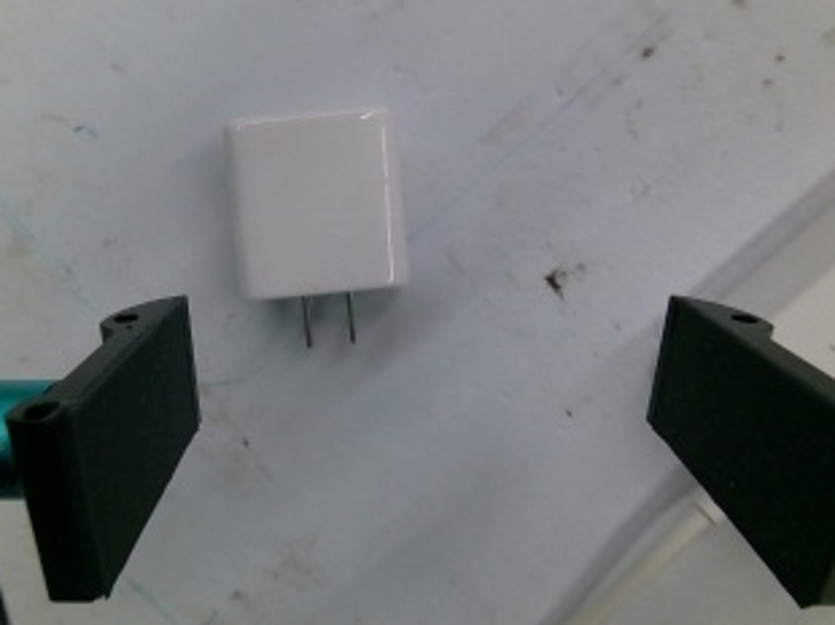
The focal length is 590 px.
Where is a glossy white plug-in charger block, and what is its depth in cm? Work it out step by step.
Location: (319, 224)
Edge pixels: (310, 116), (325, 291)
Size in pixels = sqrt((325 - 310)^2 + (291 - 116)^2) = 176 px
Physical size: about 4.6 cm
Distance = focal length * physical size / size in pixels = 590 * 4.6 / 176 = 15.4 cm
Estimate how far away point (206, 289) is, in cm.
18.2
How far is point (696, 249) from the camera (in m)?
0.185
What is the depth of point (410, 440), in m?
0.188
